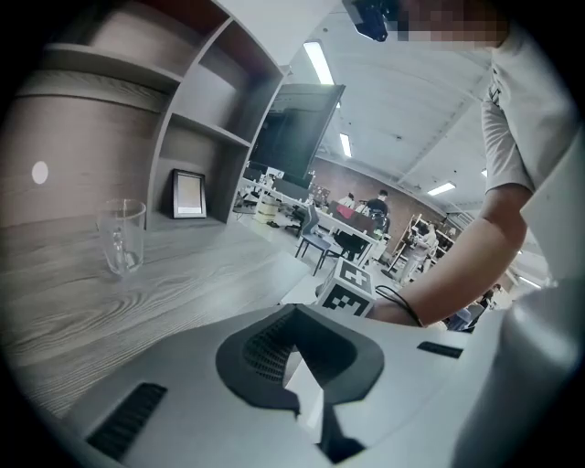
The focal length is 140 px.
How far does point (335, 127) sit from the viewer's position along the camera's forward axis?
114.56 inches

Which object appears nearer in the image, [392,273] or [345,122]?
[345,122]

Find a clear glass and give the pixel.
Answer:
(122, 237)

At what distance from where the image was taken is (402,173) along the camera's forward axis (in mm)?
3317

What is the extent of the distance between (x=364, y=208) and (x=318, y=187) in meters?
0.902

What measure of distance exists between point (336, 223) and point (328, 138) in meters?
3.178

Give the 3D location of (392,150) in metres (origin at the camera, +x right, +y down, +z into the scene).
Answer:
(2.467, -2.096, 2.598)

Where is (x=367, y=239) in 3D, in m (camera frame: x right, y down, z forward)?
(1.189, 0.052, 1.986)

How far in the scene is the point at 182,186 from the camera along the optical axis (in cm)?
34.3

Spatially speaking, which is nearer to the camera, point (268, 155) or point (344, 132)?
point (268, 155)

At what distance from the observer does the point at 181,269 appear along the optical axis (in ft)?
0.678

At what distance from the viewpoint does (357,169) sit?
13.420ft

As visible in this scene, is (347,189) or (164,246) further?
(347,189)

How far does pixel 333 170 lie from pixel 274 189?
2.812 metres

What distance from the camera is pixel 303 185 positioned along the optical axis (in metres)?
2.433

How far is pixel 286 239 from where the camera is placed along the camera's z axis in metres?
2.772

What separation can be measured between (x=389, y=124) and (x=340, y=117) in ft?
3.607

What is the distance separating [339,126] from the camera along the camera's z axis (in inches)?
109.66
